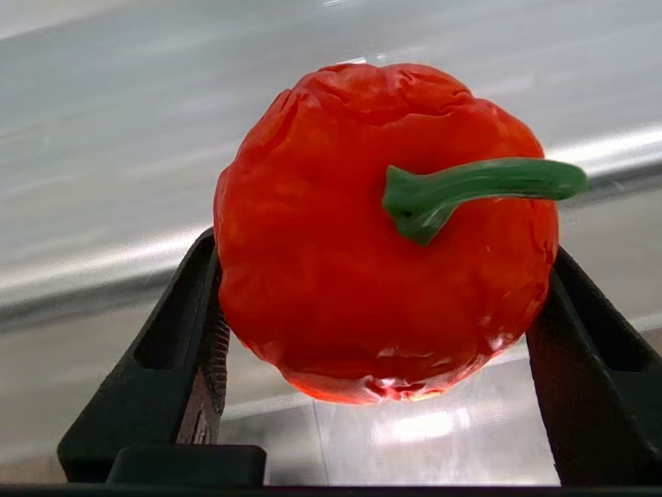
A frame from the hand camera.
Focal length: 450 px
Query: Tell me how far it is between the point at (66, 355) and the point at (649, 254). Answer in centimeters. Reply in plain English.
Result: approx 27.0 centimeters
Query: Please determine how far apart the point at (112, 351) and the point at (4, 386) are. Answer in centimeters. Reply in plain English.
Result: The distance is about 5.5 centimeters.
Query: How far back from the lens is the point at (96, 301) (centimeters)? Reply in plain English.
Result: Approximately 20.9 centimeters.
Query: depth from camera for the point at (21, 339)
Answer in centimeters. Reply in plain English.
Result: Looks like 21.1 centimeters.
